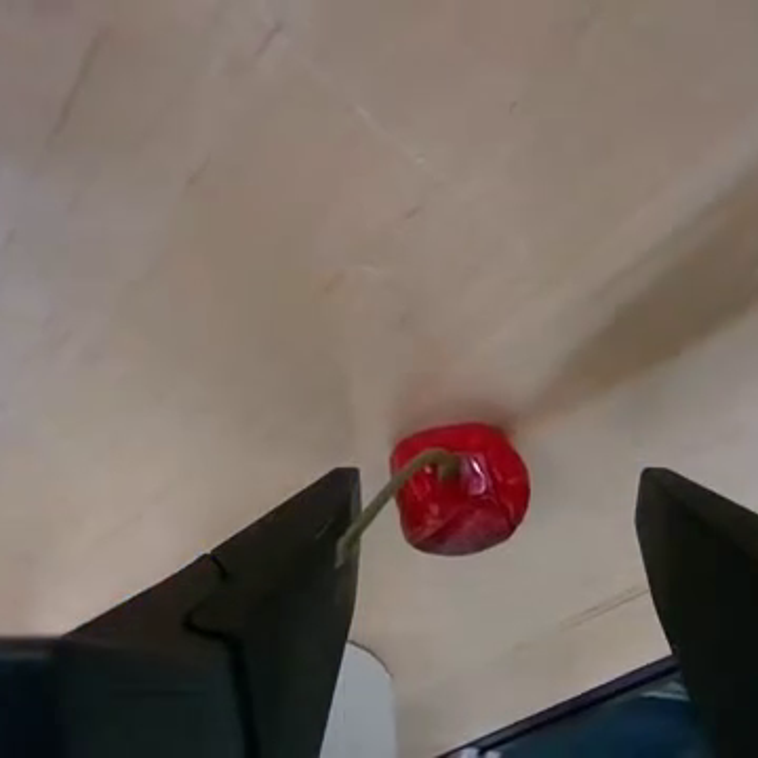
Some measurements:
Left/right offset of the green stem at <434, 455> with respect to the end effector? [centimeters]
left: 1.3 cm
